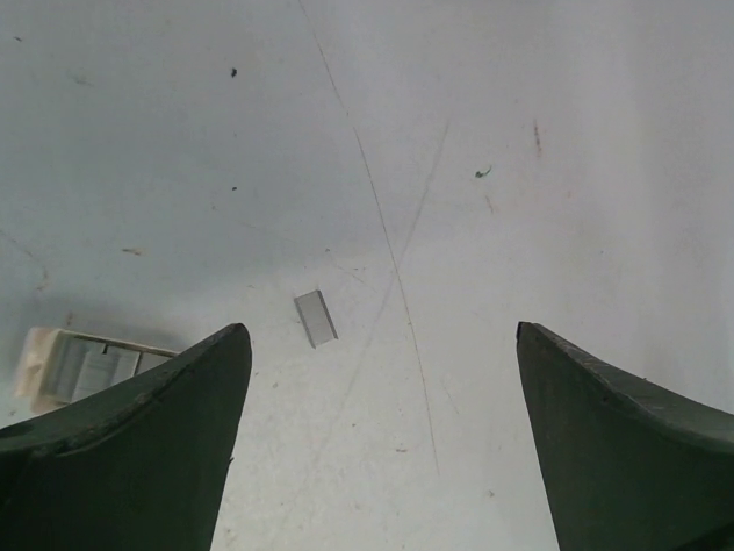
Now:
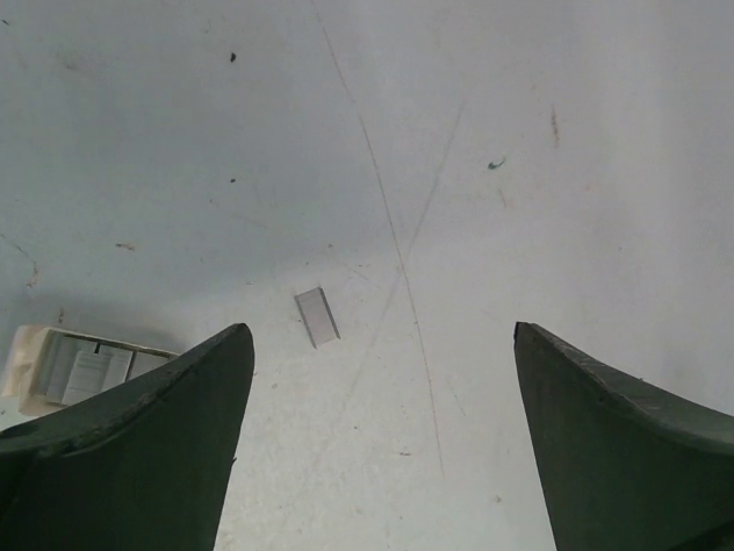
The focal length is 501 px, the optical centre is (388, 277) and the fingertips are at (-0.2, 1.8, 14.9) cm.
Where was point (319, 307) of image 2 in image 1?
[317, 308]
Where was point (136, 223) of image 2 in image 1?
[142, 229]
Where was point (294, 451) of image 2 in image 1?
[295, 449]
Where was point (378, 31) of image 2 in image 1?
[370, 49]
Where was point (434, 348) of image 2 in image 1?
[428, 348]
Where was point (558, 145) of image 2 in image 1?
[540, 155]
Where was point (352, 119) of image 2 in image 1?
[347, 130]
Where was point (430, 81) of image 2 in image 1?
[419, 95]
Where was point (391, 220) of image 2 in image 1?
[385, 225]
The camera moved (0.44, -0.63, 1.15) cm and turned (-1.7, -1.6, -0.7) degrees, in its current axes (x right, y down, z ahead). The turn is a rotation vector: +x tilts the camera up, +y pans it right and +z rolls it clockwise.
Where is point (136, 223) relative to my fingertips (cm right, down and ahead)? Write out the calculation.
In image 1: (142, 229)
Lens distortion: small
With the camera's turn undone = (142, 229) rotated by (1.7, 1.6, 0.7) degrees = (159, 212)
Parallax in x = 159 - 136 = 23 px
Pixels from centre = 159 - 388 = -229 px
Depth = (focal length * move right - pixels from centre * move ahead) / parallax = (501 * 0.44 - (-229) * 1.15) / 23 = (220.44 - (-263.35)) / 23 = 483.79 / 23 = 21.0 cm
Right of the camera = (x - centre x) * depth / focal length = (136 - 388) * 21.0 / 501 = -10.6 cm
Down from the camera = (y - centre y) * depth / focal length = (223 - 277) * 21.0 / 501 = -2.3 cm
From the fingertips = (right, down, depth) - fingertips = (-10.6, -2.3, 21.0) - (-0.2, 1.8, 14.9) = (-10.4, -4.1, 6.1) cm
Between the fingers? no
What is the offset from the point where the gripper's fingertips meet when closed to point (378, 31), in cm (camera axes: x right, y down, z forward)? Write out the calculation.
In image 1: (370, 49)
Lens distortion: small
With the camera's turn undone = (370, 49) rotated by (1.7, 1.6, 0.7) degrees = (387, 31)
Parallax in x = 387 - 378 = 9 px, too small to triangulate
Estimated depth ≈ 25.0 cm
Right of the camera = (x - centre x) * depth / focal length = (378 - 388) * 25.0 / 501 = -0.5 cm
Down from the camera = (y - centre y) * depth / focal length = (31 - 277) * 25.0 / 501 = -12.3 cm
From the fingertips = (right, down, depth) - fingertips = (-0.5, -12.3, 25.0) - (-0.2, 1.8, 14.9) = (-0.3, -14.1, 10.1) cm
Between the fingers? no
